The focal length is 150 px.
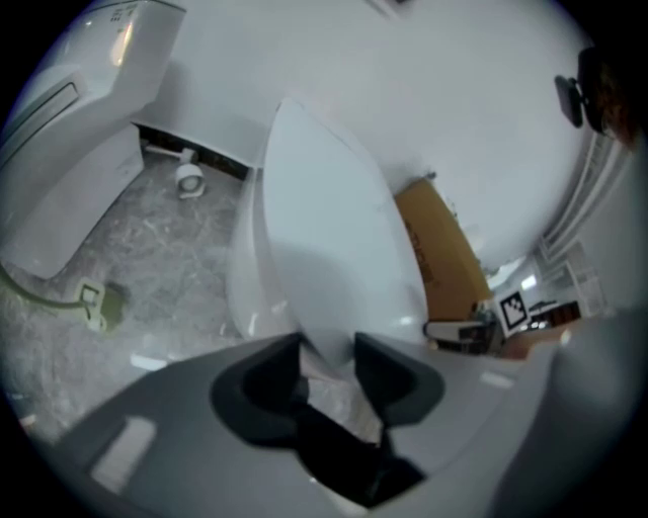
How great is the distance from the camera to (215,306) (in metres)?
0.42

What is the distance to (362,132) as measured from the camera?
1.789ft

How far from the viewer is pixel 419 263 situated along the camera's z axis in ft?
2.07

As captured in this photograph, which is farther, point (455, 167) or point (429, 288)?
point (455, 167)

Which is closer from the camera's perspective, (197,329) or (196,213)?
(197,329)

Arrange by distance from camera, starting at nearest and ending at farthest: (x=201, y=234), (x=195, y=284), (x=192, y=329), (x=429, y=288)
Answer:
(x=192, y=329), (x=195, y=284), (x=201, y=234), (x=429, y=288)

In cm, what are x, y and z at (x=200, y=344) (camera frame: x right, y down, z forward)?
(-37.9, 25.7, 34.5)

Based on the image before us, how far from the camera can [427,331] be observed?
20.4cm

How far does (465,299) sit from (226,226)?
0.99 meters

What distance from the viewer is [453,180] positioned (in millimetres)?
739

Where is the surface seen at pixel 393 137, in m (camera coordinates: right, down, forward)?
(0.308, -0.569, 0.559)

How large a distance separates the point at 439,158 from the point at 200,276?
1222 millimetres

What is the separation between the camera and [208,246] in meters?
0.47

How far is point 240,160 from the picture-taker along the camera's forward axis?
600 mm

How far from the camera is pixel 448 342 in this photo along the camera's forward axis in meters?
0.19

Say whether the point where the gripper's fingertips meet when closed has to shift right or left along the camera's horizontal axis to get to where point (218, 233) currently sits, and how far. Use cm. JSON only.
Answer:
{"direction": "left", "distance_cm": 43.1}

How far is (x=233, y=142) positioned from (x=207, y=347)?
0.82m

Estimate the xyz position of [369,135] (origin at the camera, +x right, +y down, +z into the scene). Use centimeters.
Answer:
(19.0, -55.9, 55.7)

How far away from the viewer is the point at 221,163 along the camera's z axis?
0.58 m

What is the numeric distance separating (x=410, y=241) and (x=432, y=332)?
58.9cm

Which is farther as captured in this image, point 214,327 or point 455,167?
point 455,167

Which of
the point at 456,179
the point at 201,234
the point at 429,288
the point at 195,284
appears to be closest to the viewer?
the point at 195,284

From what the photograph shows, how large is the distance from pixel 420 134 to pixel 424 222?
1.422ft

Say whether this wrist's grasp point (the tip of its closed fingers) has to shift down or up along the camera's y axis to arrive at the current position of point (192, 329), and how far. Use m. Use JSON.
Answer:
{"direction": "down", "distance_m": 0.159}

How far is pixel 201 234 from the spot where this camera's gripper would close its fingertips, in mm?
612

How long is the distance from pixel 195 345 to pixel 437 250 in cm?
95.7

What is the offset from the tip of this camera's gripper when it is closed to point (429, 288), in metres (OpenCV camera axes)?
(0.429, 0.072, 0.459)
